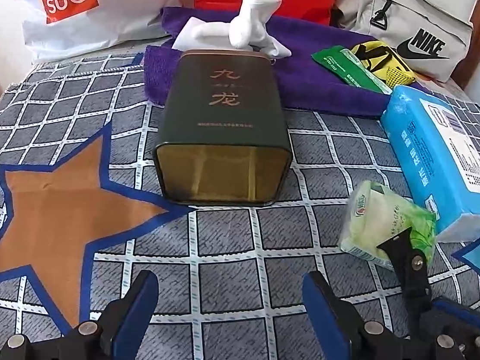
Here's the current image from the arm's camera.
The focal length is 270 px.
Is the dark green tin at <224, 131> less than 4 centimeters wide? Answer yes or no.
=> no
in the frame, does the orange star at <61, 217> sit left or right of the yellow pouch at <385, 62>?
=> left
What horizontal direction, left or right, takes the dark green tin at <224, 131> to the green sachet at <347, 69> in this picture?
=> right
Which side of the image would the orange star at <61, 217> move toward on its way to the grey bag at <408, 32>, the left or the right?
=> right
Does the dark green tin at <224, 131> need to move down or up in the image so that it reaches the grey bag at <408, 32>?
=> up
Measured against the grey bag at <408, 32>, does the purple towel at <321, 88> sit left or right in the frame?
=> left
